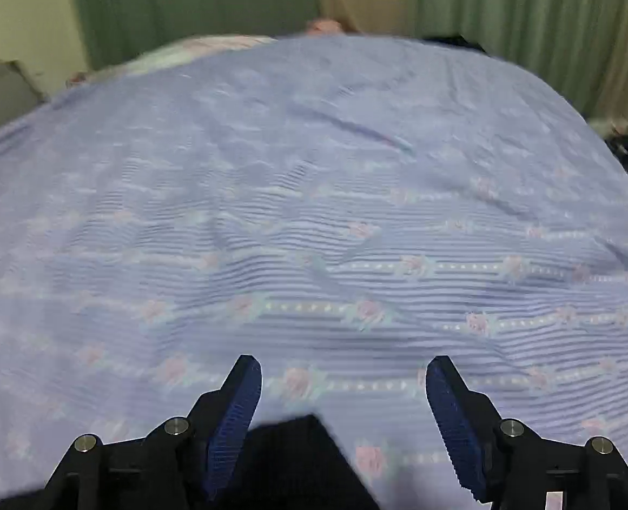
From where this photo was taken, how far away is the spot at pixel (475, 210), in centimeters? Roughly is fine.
30 centimetres
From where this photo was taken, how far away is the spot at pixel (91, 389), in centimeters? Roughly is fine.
20 centimetres
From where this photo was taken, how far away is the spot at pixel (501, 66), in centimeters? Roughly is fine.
67 centimetres
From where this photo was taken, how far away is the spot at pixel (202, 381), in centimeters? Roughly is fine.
21 centimetres
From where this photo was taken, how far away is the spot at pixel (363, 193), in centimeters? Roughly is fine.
32 centimetres
